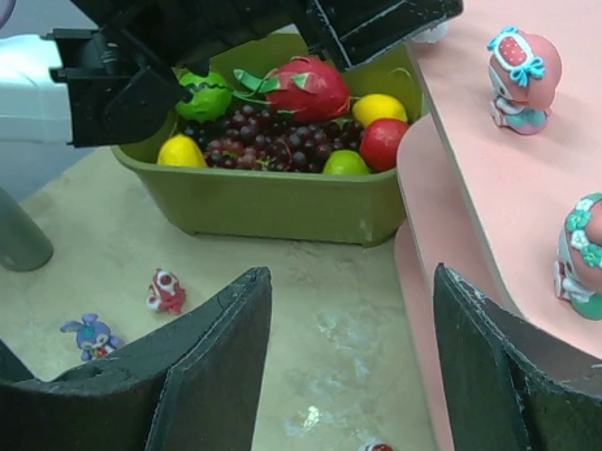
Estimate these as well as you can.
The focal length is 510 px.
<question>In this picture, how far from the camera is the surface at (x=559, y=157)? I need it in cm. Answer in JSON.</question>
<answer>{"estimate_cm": 28.7}</answer>
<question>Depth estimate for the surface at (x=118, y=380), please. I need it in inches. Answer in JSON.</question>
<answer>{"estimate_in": 2.8}</answer>
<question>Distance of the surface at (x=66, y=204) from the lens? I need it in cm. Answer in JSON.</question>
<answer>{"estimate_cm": 80.2}</answer>
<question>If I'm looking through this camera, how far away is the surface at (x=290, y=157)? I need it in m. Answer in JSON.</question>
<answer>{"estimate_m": 0.668}</answer>
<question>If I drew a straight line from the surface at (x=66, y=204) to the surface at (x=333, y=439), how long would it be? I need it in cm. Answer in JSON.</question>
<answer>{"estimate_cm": 52.8}</answer>
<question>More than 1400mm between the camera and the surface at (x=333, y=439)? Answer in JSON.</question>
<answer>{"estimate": false}</answer>
